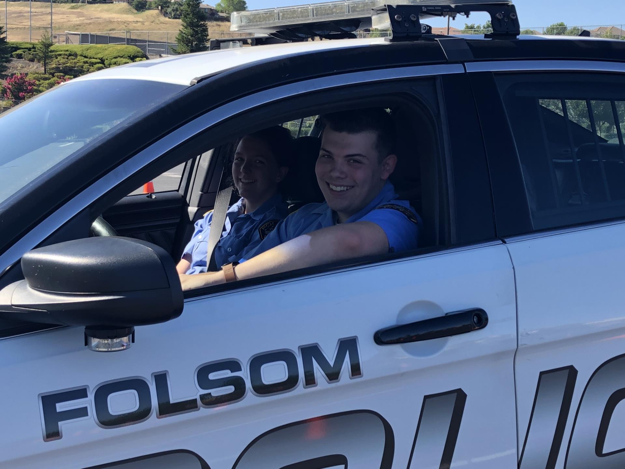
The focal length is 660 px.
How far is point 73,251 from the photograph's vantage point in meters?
1.19

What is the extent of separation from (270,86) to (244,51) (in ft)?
1.42

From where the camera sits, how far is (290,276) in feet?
5.10

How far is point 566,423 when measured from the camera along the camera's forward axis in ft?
5.37

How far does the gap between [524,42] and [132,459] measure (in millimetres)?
1497

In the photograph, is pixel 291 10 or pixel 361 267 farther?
pixel 291 10

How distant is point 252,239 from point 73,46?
240 ft

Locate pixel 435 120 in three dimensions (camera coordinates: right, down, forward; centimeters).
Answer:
(32, -30, 171)

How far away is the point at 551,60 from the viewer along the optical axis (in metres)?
1.85

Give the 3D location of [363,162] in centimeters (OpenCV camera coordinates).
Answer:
(17, -24, 216)

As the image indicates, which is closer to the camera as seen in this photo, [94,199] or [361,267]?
[94,199]

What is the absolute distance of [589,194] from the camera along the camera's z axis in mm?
1887

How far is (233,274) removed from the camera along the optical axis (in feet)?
5.91

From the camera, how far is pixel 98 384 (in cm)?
130

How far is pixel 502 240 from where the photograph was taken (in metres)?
1.68

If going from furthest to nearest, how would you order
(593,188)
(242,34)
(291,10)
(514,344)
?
(242,34)
(291,10)
(593,188)
(514,344)

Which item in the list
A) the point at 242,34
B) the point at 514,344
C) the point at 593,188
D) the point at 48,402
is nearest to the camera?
the point at 48,402

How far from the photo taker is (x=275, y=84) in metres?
1.55

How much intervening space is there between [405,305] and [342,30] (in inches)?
52.1

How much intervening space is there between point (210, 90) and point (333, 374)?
70 cm

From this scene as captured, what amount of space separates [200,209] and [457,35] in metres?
1.84

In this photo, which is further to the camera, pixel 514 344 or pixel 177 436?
pixel 514 344

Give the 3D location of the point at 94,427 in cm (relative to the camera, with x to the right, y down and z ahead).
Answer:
(-42, 37, 128)
